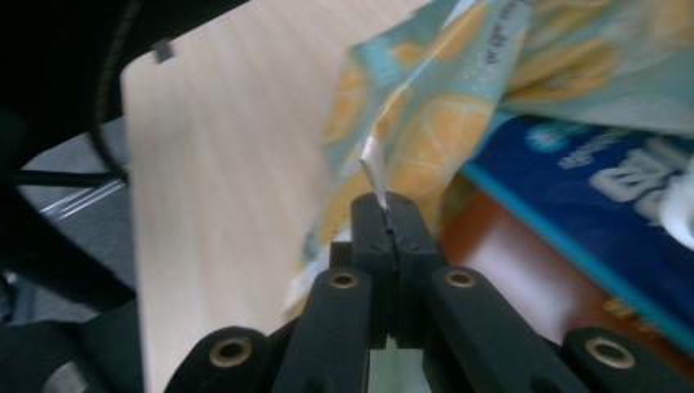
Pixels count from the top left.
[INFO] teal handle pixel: can't see any teal handle
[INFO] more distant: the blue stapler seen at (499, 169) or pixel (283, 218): blue stapler not visible
